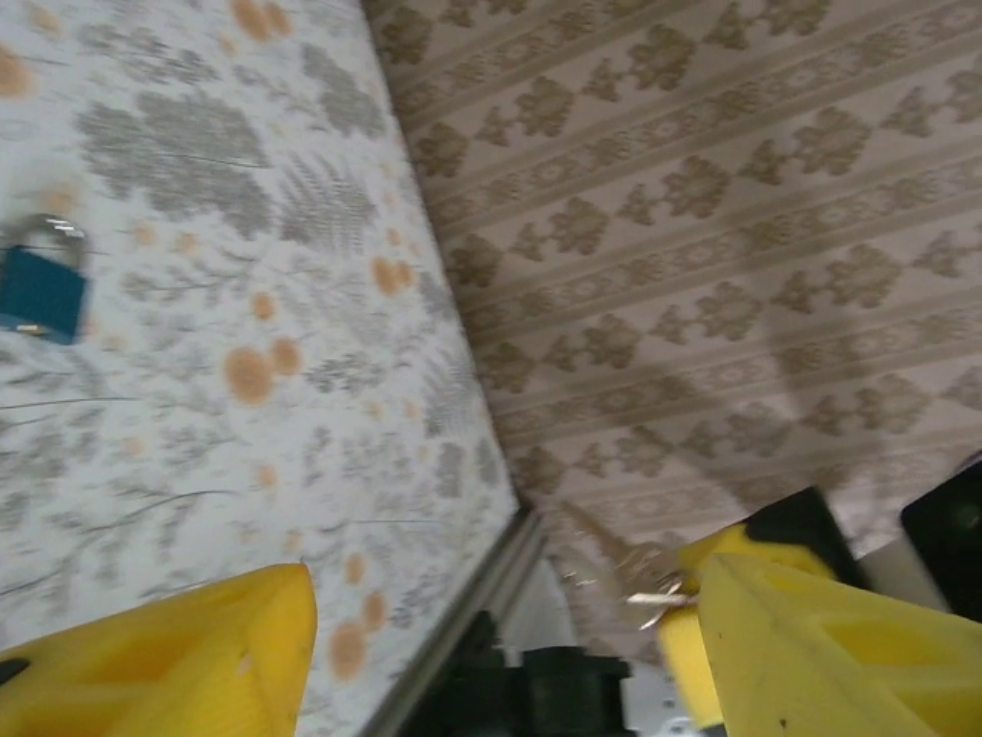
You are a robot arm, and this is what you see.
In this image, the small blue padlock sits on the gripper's left.
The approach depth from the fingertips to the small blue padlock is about 19 cm.
